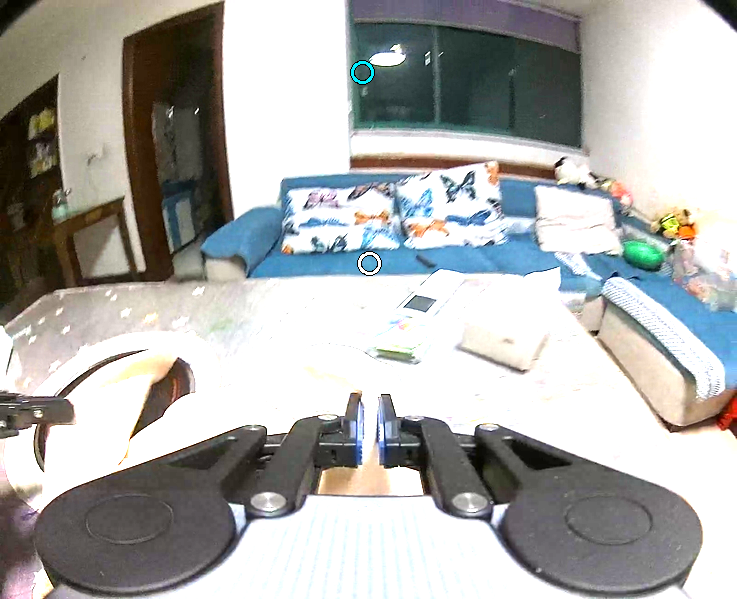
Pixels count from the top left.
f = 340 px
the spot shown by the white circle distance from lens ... 1.6 m
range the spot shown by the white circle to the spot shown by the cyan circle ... 1.8 m
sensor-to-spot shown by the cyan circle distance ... 2.2 m
